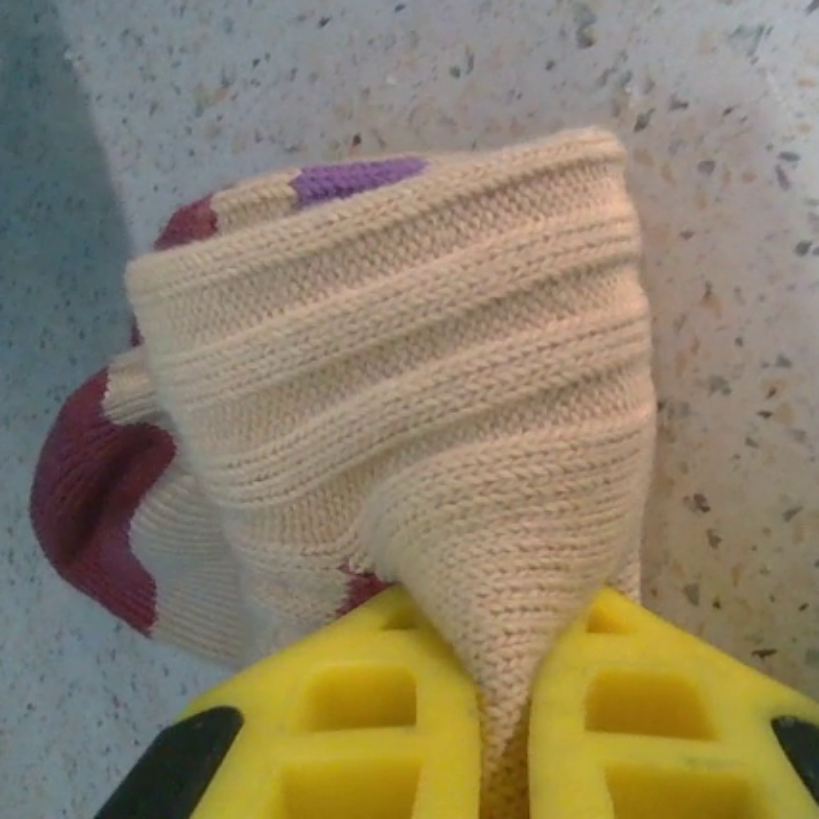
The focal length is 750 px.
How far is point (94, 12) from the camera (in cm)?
16.7
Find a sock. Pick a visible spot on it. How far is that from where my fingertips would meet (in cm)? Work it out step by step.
Where the fingertips would meet: at (504, 632), depth ≈ 9.3 cm
Sock: at (382, 386), depth ≈ 7.5 cm
Forward = object depth - fingertip depth = 7.5 - 9.3 = -1.8 cm
Right of the fingertips ≈ -1.3 cm
Down from the fingertips ≈ -3.1 cm
Straight-line distance = √(forward² + right² + down²) = √((-1.8)² + (-1.3)² + (-3.1)²) = 3.8 cm
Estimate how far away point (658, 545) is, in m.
0.10
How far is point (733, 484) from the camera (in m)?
0.10
